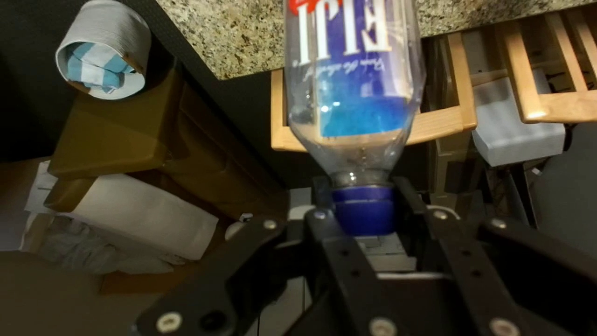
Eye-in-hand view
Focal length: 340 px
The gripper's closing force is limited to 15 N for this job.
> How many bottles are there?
One bottle
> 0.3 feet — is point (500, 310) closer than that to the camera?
yes
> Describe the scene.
A dark gripper holds a clear plastic bottle by its blue cap, with the bottle appearing upside down in the view. A speckled stone-like surface and light wooden frames are behind it. To the left are a brown box-like object and a white cylindrical container with something blue and white inside.
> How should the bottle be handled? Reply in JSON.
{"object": "plastic bottle", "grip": "hold firmly by the cap without twisting it", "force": "moderate", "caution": "move slowly and avoid hitting the speckled surface"}
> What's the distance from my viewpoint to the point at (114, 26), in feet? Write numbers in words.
five feet
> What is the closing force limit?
15 N
